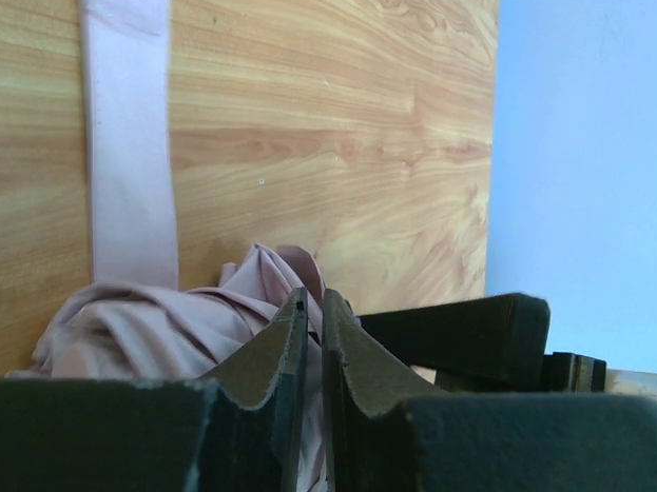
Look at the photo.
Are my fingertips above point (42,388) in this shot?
yes
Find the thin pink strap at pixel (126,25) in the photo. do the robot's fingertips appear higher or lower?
lower
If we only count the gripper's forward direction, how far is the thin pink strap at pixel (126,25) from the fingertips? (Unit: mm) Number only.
54
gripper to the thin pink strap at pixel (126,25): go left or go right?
left
